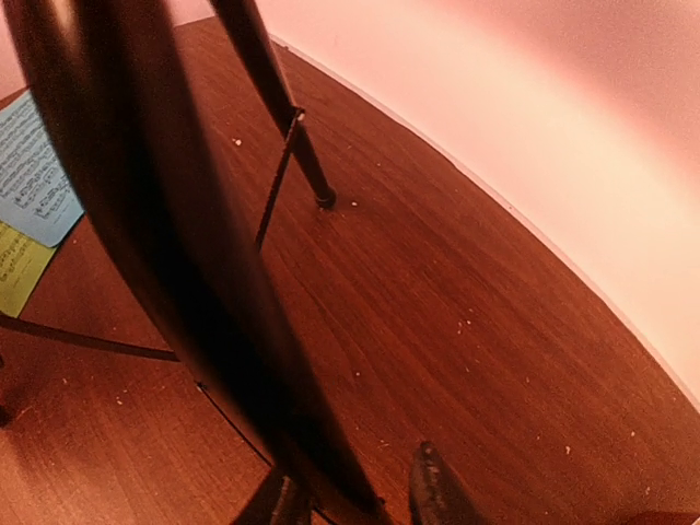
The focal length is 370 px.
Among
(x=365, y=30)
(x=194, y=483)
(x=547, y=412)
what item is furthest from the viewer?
(x=365, y=30)

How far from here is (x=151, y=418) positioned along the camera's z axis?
0.201 metres

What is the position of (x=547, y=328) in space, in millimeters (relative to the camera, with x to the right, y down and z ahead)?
(170, 61, 296)

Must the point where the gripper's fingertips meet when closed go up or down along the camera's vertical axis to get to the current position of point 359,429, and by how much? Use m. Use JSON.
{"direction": "down", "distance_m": 0.056}

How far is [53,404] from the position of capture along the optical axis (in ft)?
0.605

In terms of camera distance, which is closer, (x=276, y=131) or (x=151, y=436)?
(x=151, y=436)

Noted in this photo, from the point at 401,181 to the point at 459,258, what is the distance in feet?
0.325

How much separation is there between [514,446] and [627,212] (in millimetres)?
239

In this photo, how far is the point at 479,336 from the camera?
28.0 centimetres

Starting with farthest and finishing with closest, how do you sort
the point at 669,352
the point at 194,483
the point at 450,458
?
the point at 669,352 > the point at 450,458 > the point at 194,483

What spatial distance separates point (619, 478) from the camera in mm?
225

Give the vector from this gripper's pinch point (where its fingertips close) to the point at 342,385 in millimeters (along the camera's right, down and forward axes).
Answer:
(-10, 29, 148)

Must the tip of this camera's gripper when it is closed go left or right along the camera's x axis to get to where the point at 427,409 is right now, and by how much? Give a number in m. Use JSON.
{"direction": "right", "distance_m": 0.048}

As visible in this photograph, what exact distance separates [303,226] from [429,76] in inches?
9.17

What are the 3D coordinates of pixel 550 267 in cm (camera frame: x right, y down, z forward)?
(19.6, 0.7, 33.8)

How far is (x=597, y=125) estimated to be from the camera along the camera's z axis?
274 millimetres

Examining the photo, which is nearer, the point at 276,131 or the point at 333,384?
the point at 333,384

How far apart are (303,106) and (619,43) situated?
1.108ft

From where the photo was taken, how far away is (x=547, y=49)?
27.4cm

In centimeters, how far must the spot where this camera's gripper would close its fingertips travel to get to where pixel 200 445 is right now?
15.8

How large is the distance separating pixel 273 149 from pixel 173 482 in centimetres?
30.4

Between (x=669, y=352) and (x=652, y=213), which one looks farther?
(x=669, y=352)

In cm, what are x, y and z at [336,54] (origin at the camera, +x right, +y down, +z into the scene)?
(-2.7, -28.5, 45.9)

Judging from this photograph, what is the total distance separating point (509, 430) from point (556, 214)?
224 mm

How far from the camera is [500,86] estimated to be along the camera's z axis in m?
0.329

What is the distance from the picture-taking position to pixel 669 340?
29.6cm

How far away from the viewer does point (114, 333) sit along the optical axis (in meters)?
0.225
